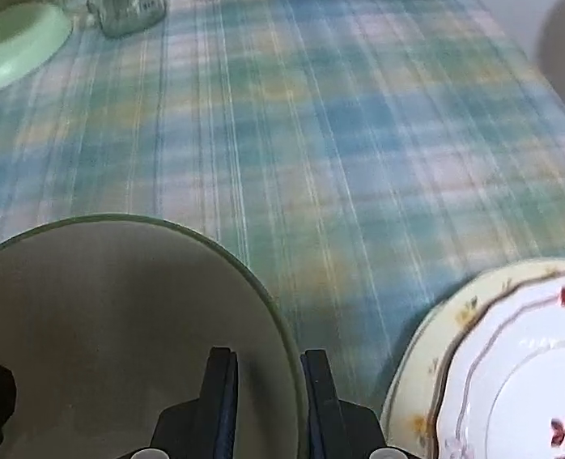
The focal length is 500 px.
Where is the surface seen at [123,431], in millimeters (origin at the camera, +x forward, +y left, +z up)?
(150, 52, -67)

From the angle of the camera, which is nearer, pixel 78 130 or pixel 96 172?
pixel 96 172

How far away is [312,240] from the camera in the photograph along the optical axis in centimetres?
32.6

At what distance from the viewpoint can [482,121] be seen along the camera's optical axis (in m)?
0.387

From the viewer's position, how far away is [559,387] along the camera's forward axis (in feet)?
0.759

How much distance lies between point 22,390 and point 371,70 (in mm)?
385

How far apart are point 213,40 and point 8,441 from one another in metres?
0.422

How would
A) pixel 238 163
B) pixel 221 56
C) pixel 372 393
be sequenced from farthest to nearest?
pixel 221 56 > pixel 238 163 > pixel 372 393

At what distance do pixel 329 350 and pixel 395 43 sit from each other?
1.039 ft

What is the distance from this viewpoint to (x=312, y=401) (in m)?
0.099

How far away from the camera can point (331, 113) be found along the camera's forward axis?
0.398 m

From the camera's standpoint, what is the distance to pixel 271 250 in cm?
32.3

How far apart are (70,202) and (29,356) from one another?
0.232 metres

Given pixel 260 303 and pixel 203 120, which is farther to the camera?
pixel 203 120

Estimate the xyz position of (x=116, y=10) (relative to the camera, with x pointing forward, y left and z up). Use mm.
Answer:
(457, 168, 225)

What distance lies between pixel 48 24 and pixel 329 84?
332 millimetres

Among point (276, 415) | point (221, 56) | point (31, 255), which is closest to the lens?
point (276, 415)

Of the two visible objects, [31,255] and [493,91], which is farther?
[493,91]

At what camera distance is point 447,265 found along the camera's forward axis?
1.016 ft

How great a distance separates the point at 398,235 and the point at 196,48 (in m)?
0.280

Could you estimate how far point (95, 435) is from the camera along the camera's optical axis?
149 mm

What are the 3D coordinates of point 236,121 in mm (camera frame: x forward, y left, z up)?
(397, 37, 88)

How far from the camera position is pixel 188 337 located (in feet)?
0.451
